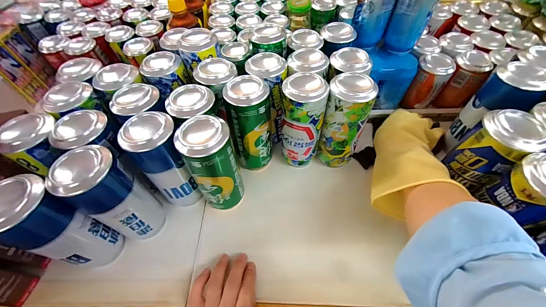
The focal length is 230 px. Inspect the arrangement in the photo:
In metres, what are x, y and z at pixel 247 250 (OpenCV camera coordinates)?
(-0.039, 0.149, 0.355)

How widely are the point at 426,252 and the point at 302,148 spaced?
8.55 inches

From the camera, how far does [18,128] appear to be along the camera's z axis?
284 mm

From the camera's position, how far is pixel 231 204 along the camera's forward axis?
0.363 meters

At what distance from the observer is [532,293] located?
5.57 inches

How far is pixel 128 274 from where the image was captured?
0.360 meters

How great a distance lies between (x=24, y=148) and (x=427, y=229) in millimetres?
451

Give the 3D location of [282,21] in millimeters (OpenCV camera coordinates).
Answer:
(20, -270, 475)

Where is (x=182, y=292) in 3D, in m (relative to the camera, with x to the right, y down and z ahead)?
(-0.125, 0.192, 0.320)

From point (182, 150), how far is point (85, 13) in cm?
50.7

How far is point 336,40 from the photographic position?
408mm

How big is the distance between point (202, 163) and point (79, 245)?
0.188 m

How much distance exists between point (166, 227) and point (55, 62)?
1.330 ft

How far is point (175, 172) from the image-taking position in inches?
12.90

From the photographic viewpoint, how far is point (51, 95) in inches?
12.52

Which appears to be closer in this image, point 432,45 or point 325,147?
point 325,147

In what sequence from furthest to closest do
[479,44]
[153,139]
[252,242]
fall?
[479,44]
[252,242]
[153,139]

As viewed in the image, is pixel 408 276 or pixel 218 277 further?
pixel 218 277

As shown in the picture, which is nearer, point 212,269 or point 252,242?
point 212,269

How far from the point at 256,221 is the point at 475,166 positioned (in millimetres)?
307

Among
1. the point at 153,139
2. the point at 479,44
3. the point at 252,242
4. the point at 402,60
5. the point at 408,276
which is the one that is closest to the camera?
the point at 408,276

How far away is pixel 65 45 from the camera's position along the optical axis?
0.445m

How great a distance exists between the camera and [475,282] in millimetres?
163
